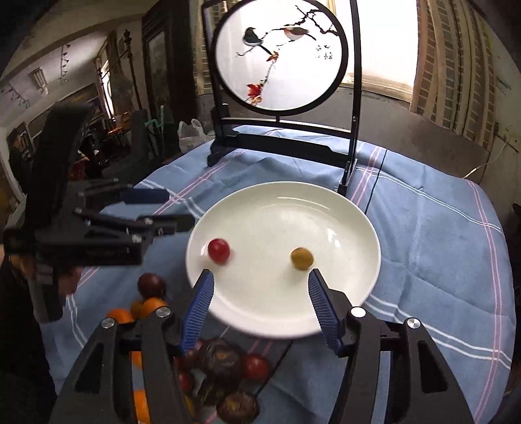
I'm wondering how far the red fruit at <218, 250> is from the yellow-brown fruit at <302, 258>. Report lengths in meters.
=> 0.11 m.
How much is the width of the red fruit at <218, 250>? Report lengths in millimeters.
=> 34 mm.
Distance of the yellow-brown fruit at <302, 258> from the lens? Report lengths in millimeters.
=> 235 mm.
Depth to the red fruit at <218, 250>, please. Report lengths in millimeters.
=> 251 mm.
